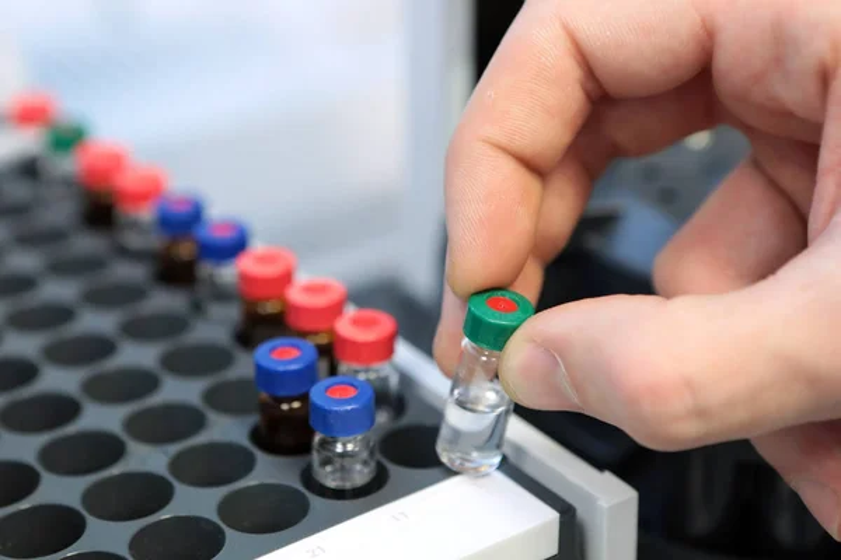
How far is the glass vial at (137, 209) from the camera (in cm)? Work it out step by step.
Edges: (141, 163), (132, 254)
True span ≈ 2.1 cm
Apparent span = √((141 - 132)² + (254 - 163)²) = 91 px
Focal length ≈ 1540 px
Depth = focal length · true span / apparent span = 1540 · 2.1 / 91 = 35.5 cm
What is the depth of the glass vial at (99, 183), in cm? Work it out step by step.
Edges: (109, 141), (87, 224)
True span ≈ 2.0 cm
Apparent span = √((109 - 87)² + (224 - 141)²) = 86 px
Depth = focal length · true span / apparent span = 1540 · 2.0 / 86 = 35.8 cm
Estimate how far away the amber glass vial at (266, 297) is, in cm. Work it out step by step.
Edges: (256, 246), (254, 347)
True span ≈ 2.0 cm
Apparent span = √((256 - 254)² + (347 - 246)²) = 101 px
Depth = focal length · true span / apparent span = 1540 · 2.0 / 101 = 30.5 cm
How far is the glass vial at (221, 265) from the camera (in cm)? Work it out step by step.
Edges: (213, 218), (207, 313)
True span ≈ 2.0 cm
Apparent span = √((213 - 207)² + (313 - 218)²) = 95 px
Depth = focal length · true span / apparent span = 1540 · 2.0 / 95 = 32.4 cm
